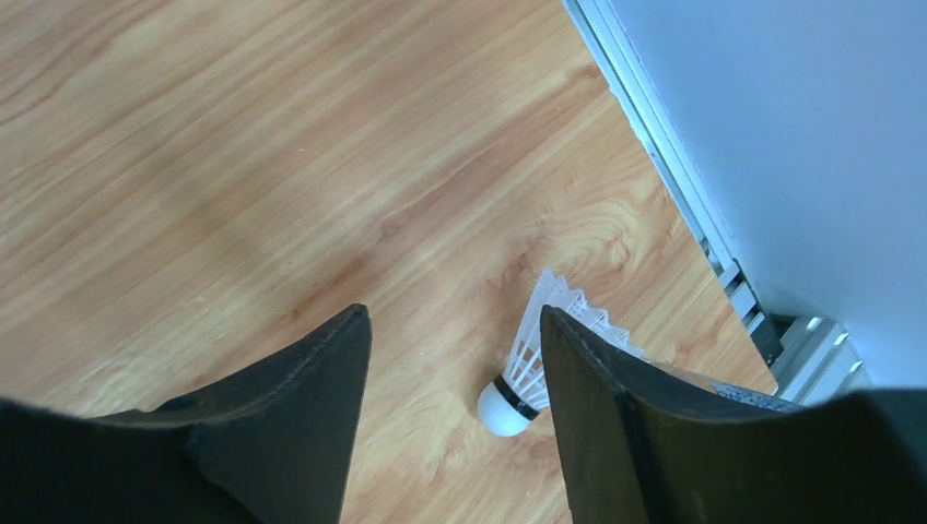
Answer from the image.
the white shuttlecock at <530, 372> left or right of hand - Right
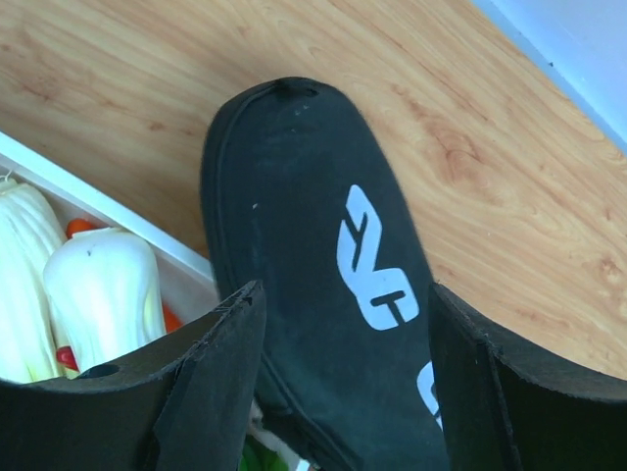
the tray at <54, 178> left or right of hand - Left
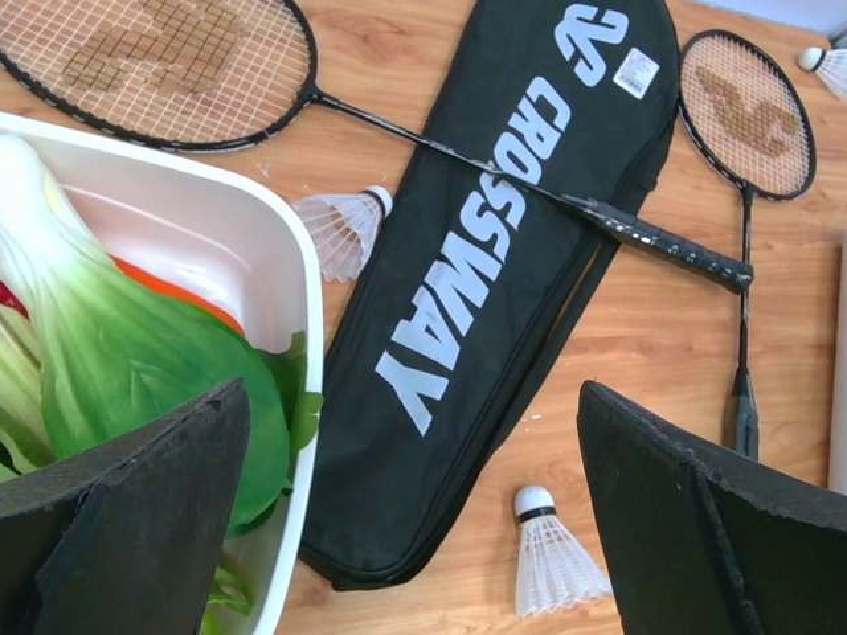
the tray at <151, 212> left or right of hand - Left
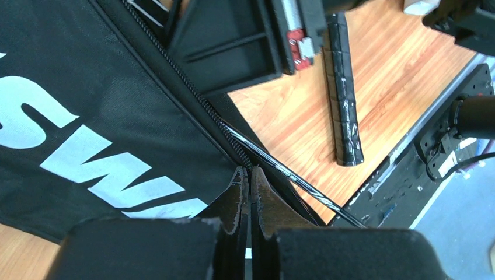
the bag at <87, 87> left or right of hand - Left
